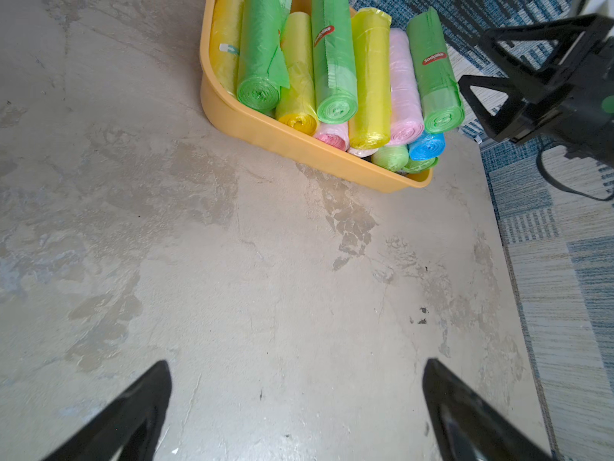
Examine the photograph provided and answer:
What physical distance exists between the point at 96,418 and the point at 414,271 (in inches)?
16.86

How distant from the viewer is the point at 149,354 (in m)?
0.21

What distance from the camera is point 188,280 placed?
0.791 ft

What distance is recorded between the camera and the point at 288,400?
270mm

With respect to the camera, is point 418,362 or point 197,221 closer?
point 197,221

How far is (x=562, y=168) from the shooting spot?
0.61 m

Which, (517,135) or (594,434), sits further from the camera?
(594,434)

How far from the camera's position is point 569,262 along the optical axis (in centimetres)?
58.9

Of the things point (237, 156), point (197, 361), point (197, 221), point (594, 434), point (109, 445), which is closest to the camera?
point (109, 445)

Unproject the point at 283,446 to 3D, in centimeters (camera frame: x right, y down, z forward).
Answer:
(-2.4, 19.9, 25.8)

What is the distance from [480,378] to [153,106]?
24.29 inches

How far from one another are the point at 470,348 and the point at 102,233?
55.9 centimetres

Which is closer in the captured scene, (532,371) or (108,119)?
(108,119)

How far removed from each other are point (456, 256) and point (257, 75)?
1.543ft

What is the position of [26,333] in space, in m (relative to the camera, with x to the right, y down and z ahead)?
(-0.199, 0.068, 0.176)

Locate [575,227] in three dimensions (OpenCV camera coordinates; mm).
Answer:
(587, -7, 584)

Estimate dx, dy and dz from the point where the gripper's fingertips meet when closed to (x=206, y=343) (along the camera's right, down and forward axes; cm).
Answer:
(-9.1, 5.0, 14.2)

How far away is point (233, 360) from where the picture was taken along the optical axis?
0.25 metres

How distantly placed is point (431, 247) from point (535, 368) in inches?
16.52

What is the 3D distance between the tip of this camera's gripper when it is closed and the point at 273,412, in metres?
0.21

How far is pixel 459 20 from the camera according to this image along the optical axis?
1.417 ft

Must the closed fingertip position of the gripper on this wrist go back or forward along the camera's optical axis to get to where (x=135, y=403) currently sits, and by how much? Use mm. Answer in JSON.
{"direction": "back", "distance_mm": 23}

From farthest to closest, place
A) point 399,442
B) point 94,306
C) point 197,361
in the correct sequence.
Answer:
point 399,442, point 197,361, point 94,306

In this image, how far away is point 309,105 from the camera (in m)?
0.26

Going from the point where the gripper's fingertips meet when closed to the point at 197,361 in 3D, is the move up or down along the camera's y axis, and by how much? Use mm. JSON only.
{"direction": "down", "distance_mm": 62}

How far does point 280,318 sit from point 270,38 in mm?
275

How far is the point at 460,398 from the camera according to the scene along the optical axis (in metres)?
0.08
